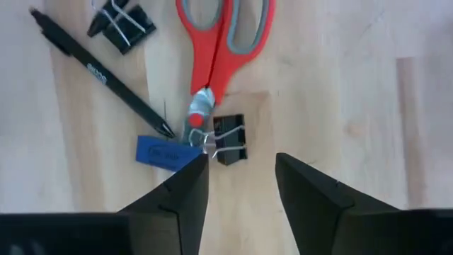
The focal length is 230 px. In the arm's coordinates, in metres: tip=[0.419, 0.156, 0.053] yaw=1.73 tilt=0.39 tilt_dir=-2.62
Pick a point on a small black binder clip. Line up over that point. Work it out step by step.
Small black binder clip: pixel (230, 140)
Where the gripper would land: (251, 152)
Error right in the image ≈ -0.015 m
Error up in the image ≈ 0.009 m
Image right, in the arm's axes = (cos(yaw), sin(yaw)) = (cos(1.73), sin(1.73)) = (-0.159, 0.987)
Image up, in the arm's axes = (-sin(yaw), cos(yaw)) = (-0.987, -0.159)
Move = error right × image right + error up × image up = -0.015 × (-0.159, 0.987) + 0.009 × (-0.987, -0.159) = (-0.006, -0.016) m
Goal = tip + move = (0.419, 0.156) + (-0.006, -0.016) = (0.413, 0.140) m
Distance to move = √((-0.006)² + (-0.016)²) = 0.017 m
Lined up already (within 0.02 m)? 0.017 < 0.02, so yes
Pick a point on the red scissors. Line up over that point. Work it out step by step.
Red scissors: pixel (220, 42)
Where the gripper would land: (251, 152)
Error right in the image ≈ -0.021 m
Error up in the image ≈ 0.076 m
Image right, in the arm's axes = (cos(yaw), sin(yaw)) = (cos(1.73), sin(1.73)) = (-0.159, 0.987)
Image up, in the arm's axes = (-sin(yaw), cos(yaw)) = (-0.987, -0.159)
Move = error right × image right + error up × image up = -0.021 × (-0.159, 0.987) + 0.076 × (-0.987, -0.159) = (-0.072, -0.033) m
Goal = tip + move = (0.419, 0.156) + (-0.072, -0.033) = (0.347, 0.123) m
Distance to move = √((-0.072)² + (-0.033)²) = 0.079 m
Lined up already (within 0.02 m)? 0.079 ≥ 0.02, so no
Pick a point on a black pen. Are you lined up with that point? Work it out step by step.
Black pen: pixel (100, 74)
Where the gripper would land: (251, 152)
Error right in the image ≈ -0.109 m
Error up in the image ≈ 0.057 m
Image right, in the arm's axes = (cos(yaw), sin(yaw)) = (cos(1.73), sin(1.73)) = (-0.159, 0.987)
Image up, in the arm's axes = (-sin(yaw), cos(yaw)) = (-0.987, -0.159)
Move = error right × image right + error up × image up = -0.109 × (-0.159, 0.987) + 0.057 × (-0.987, -0.159) = (-0.039, -0.117) m
Goal = tip + move = (0.419, 0.156) + (-0.039, -0.117) = (0.380, 0.039) m
Distance to move = √((-0.039)² + (-0.117)²) = 0.123 m
Lined up (within 0.02 m)? 0.123 ≥ 0.02, so no
